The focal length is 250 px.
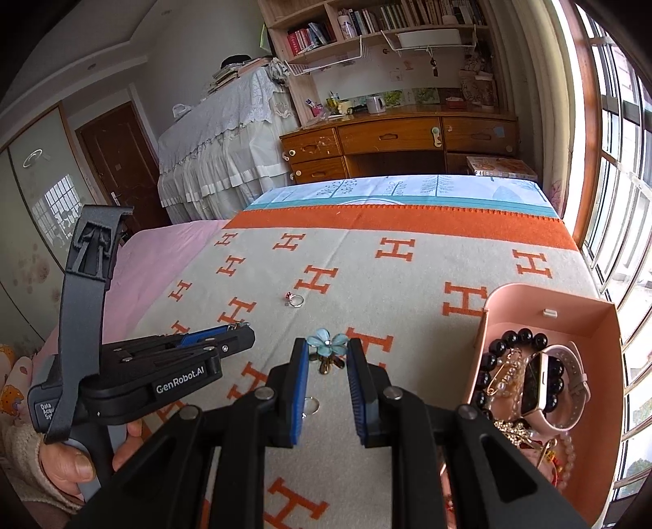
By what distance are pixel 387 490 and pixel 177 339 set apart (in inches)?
7.89

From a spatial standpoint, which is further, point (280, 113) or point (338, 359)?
point (280, 113)

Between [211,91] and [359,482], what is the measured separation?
7.016 feet

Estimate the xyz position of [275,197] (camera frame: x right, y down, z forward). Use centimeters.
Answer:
(-12.8, -20.6, 58.8)

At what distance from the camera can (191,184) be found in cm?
160.0

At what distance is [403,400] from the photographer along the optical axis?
7.3cm

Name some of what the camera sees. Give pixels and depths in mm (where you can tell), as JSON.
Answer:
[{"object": "pink watch", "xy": [546, 382]}, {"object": "blanket", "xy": [407, 293], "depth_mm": 245}, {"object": "black bead bracelet", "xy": [513, 337]}, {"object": "red stone", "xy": [295, 300], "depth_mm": 284}, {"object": "pink box", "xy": [550, 297]}]

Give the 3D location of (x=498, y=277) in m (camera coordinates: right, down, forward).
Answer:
(0.182, -0.003, 0.219)

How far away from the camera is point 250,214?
540 mm

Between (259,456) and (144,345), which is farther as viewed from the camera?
(144,345)

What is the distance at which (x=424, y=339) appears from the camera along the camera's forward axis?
20.0 centimetres

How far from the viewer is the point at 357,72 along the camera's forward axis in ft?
3.783

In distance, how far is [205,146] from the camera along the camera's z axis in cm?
140.2

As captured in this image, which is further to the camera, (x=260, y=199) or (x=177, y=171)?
(x=177, y=171)

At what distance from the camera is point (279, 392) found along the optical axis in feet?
0.267

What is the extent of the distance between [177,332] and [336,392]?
0.250 m

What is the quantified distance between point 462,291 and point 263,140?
4.582 ft

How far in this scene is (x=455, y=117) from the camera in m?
0.752
